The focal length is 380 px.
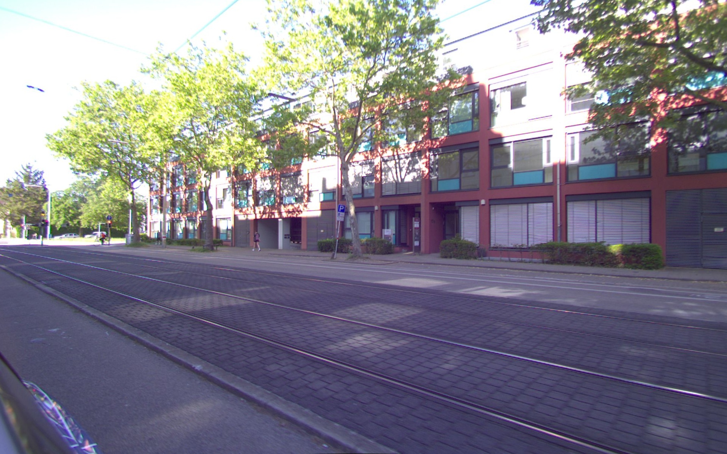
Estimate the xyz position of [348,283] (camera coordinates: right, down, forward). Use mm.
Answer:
(-251, 1467, 9802)

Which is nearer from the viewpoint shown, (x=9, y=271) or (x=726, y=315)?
(x=726, y=315)

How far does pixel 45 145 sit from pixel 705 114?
5538cm

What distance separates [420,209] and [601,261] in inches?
490

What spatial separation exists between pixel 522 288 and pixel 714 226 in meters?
10.5

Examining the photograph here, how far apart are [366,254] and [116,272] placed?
11.2 meters

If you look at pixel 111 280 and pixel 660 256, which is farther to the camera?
pixel 660 256

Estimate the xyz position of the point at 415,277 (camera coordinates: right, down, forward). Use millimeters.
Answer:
(1921, 1667, 12581)

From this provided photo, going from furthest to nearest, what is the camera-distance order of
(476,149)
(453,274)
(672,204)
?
(476,149) → (672,204) → (453,274)

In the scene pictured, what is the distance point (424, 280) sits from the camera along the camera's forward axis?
11609 mm

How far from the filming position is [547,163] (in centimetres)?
2267

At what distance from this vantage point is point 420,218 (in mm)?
23089

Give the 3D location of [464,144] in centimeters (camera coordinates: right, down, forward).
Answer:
(603, -450, 2141)

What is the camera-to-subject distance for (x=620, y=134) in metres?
14.2

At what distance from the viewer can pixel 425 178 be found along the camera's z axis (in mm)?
23043

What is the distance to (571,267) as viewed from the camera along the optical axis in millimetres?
14872

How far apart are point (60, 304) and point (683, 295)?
13.8 meters

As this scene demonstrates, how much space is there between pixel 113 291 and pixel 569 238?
59.5 ft

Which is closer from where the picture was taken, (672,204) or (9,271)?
(9,271)

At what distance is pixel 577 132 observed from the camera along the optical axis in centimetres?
1779

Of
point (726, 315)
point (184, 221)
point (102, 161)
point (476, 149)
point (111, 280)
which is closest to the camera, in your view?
point (726, 315)

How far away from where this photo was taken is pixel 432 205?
23212 mm

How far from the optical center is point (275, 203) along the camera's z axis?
3313 centimetres
